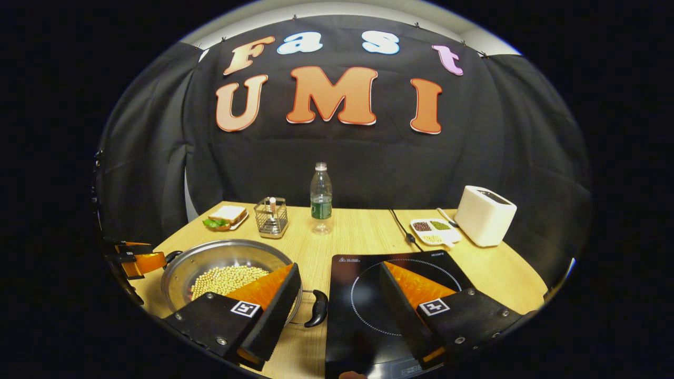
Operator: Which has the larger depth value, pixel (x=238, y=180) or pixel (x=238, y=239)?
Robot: pixel (x=238, y=180)
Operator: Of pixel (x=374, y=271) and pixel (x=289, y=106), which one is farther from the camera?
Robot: pixel (x=289, y=106)
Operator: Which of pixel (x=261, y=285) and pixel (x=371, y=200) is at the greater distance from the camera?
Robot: pixel (x=371, y=200)
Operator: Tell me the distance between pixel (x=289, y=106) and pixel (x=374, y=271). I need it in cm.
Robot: around 66.8 cm
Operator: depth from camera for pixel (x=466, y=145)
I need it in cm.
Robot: around 59.3 cm
